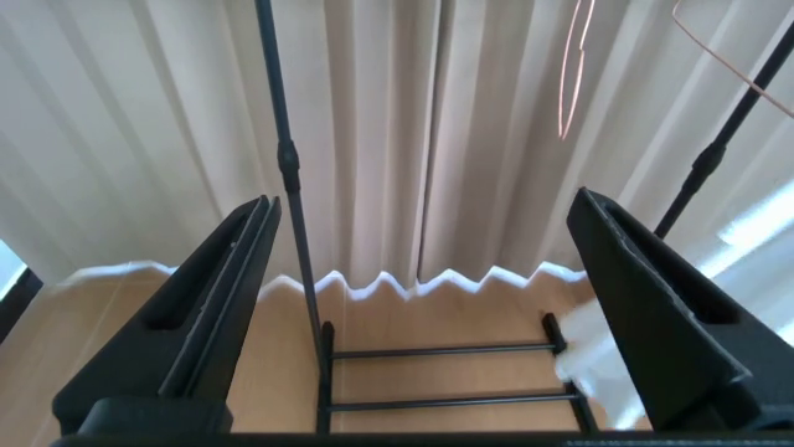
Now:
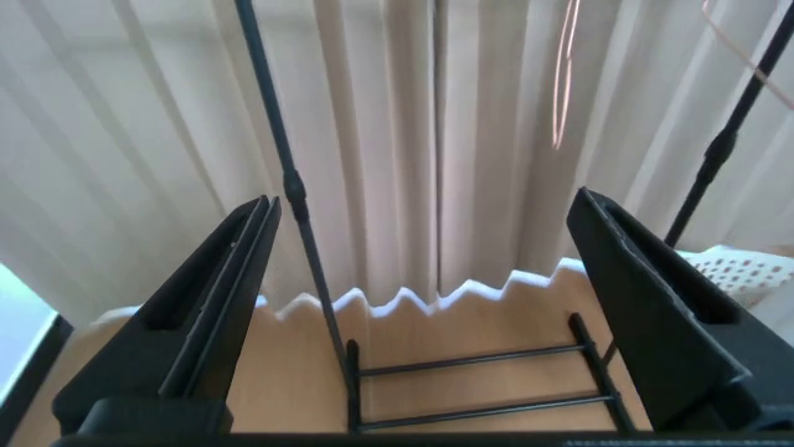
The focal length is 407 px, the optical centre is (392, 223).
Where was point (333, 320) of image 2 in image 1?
[314, 304]
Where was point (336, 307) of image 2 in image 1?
[317, 289]
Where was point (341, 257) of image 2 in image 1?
[325, 238]
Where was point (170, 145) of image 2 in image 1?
[160, 107]
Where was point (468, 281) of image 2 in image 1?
[448, 270]
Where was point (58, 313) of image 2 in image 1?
[28, 266]
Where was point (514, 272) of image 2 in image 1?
[493, 268]
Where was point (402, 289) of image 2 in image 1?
[382, 274]
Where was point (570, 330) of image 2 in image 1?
[543, 329]
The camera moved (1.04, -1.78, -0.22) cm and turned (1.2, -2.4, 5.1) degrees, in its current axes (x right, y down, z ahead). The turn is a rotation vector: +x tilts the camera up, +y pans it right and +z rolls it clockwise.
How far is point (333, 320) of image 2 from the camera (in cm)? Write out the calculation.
Same point in image 1: (314, 304)
Lens distortion: small
Without the rotation = (314, 304) rotated by (-1.2, 2.4, -5.1) degrees = (339, 318)
Shift in x = 339 − 333 = 6 px, too small to triangulate
Depth by eye ≈ 91.5 cm
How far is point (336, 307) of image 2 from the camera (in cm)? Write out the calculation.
Same point in image 1: (317, 289)
Lens distortion: small
Without the rotation = (317, 289) rotated by (-1.2, 2.4, -5.1) degrees = (341, 303)
Shift in x = 341 − 336 = 5 px, too small to triangulate
Depth by eye ≈ 148.4 cm
